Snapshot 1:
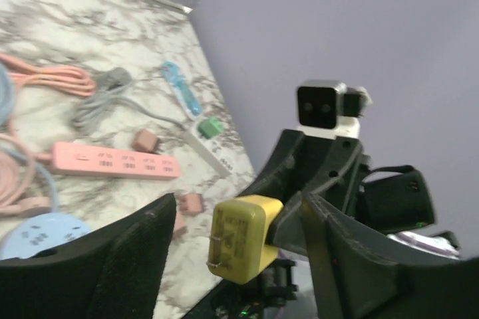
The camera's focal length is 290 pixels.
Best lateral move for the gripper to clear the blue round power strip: right.
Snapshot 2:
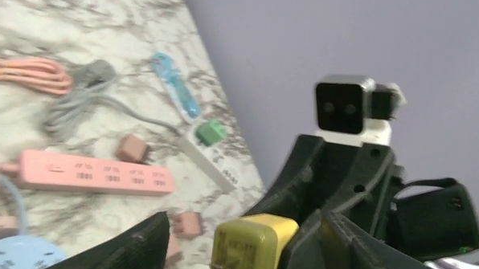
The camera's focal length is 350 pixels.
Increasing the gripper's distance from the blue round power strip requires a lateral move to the right.
